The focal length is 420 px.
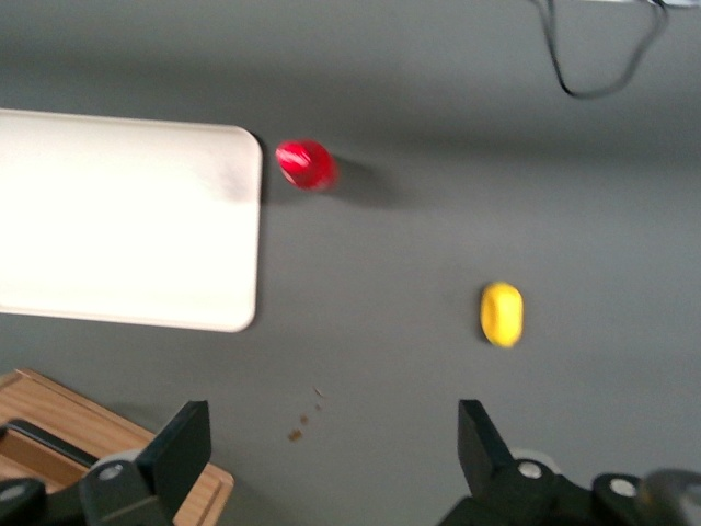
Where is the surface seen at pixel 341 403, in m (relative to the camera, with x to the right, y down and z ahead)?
(-0.020, 0.197, 0.593)

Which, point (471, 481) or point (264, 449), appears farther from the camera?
point (264, 449)

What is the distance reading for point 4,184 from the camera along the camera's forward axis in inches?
21.83

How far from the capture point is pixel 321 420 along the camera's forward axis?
59.7 centimetres

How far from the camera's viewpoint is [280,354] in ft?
1.92

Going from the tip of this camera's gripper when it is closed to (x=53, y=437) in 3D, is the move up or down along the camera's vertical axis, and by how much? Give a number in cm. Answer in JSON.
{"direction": "down", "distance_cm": 14.5}

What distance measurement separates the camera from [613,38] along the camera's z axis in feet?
1.72

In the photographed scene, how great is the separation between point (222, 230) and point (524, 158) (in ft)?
1.33

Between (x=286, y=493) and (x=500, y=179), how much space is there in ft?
1.76

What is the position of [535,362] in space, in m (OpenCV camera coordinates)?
(0.248, 0.137, 0.582)

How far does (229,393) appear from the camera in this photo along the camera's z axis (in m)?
0.59

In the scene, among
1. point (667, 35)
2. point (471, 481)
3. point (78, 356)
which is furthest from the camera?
point (78, 356)

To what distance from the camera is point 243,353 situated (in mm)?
585

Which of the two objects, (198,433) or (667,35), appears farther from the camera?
(667,35)

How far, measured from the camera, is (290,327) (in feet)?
1.90

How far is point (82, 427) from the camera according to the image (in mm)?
548

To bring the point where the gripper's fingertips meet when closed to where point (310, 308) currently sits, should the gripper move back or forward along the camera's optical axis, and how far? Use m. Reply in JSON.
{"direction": "forward", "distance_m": 0.420}

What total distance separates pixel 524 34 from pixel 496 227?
242 millimetres

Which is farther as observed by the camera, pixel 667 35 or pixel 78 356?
pixel 78 356

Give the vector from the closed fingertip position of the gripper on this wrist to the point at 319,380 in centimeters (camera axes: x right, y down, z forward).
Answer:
(-4.1, 11.0, 43.4)

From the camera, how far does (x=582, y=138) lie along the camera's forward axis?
0.54 m

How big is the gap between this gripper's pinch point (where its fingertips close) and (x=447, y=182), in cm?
44.4

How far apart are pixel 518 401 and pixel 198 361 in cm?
45.1

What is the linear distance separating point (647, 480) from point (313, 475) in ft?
1.90

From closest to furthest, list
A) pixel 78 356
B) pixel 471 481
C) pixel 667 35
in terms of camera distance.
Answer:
pixel 471 481 < pixel 667 35 < pixel 78 356

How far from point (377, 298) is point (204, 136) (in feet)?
1.02

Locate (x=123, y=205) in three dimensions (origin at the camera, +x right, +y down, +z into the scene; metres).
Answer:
(-0.309, -0.077, 0.557)
